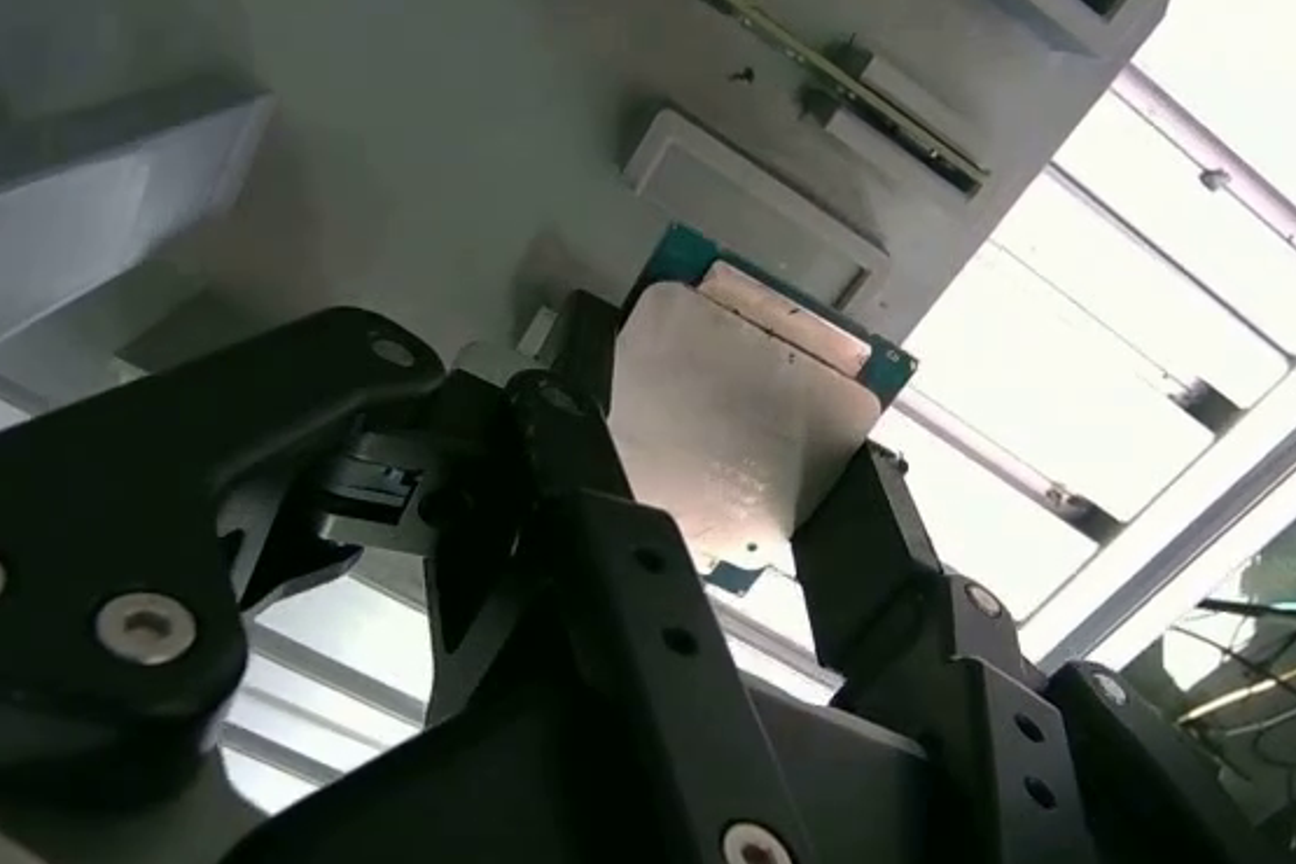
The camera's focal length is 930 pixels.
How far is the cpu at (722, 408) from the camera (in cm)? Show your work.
Real size: about 4.3 cm
Endpoints: (615, 344), (838, 477)
Size in the image = sqrt((838 - 615)^2 + (477 - 344)^2) = 260 px
Distance = focal length * real size / size in the image = 930 * 4.3 / 260 = 15.4 cm
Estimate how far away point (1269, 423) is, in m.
0.228
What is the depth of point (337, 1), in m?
0.178
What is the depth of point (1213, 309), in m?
0.216
